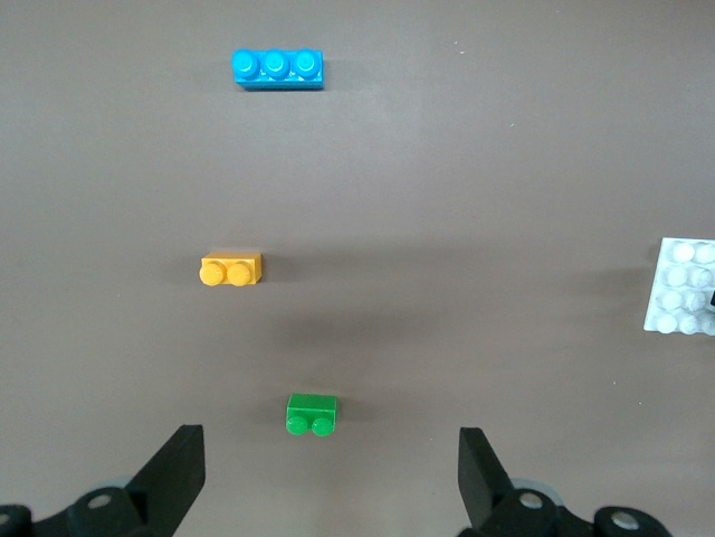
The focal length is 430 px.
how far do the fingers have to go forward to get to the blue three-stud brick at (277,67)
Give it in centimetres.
30.9
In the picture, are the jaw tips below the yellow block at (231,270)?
yes
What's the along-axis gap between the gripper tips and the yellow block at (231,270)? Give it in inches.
13.2
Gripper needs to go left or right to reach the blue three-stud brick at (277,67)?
left
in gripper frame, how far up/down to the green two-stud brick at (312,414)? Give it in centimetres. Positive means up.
-15.3
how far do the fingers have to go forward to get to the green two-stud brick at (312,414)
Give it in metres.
0.380
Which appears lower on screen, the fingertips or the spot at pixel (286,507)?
the spot at pixel (286,507)
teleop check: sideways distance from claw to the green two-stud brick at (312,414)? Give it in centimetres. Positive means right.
-5.3
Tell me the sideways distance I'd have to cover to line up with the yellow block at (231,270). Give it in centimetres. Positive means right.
-13.8
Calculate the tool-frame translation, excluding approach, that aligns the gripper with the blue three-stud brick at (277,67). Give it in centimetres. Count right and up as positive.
(-7.7, 25.1)
